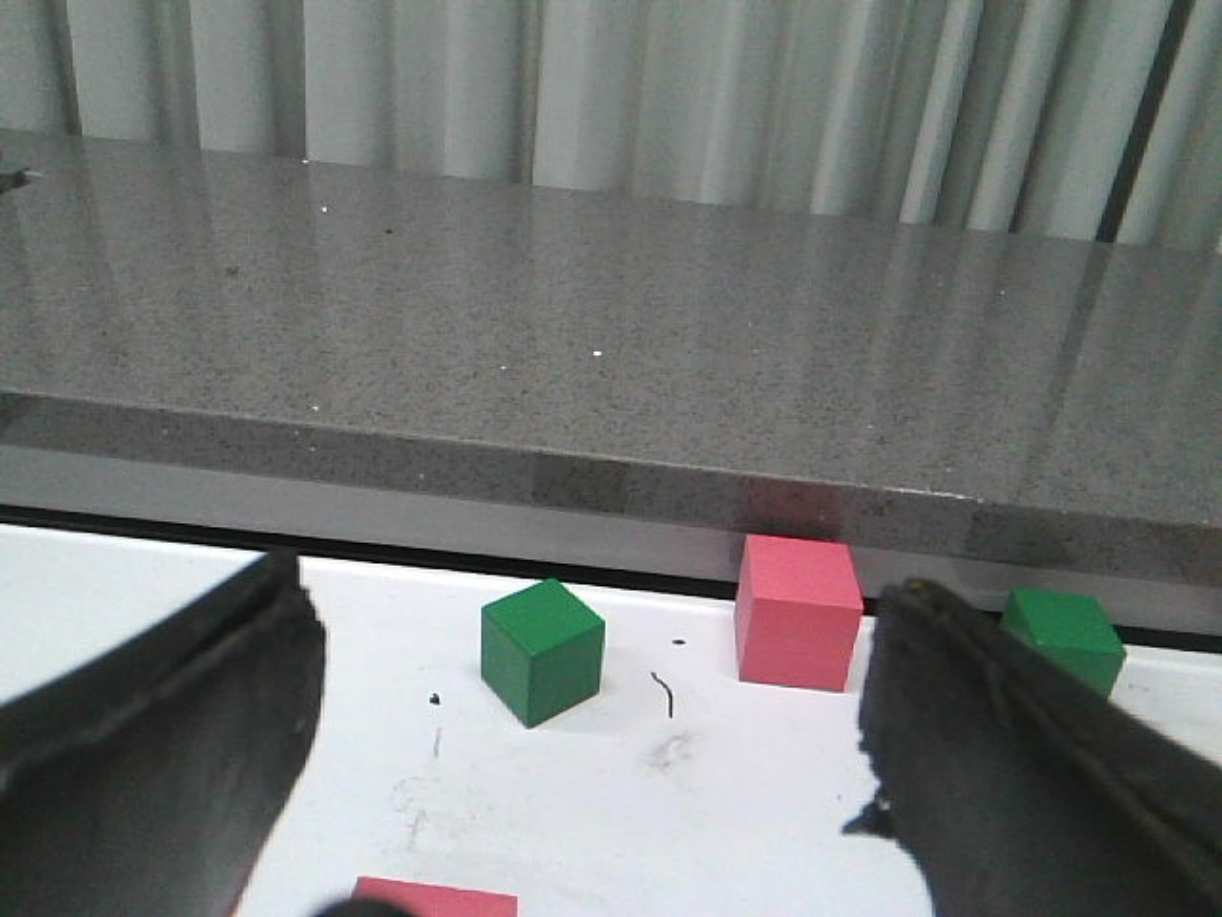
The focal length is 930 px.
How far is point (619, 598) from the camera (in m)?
0.589
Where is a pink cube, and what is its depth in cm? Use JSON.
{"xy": [799, 593], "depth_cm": 51.0}
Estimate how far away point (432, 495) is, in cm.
58.1
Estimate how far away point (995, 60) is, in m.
1.048
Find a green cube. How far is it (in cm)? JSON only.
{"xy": [541, 639], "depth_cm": 47.8}
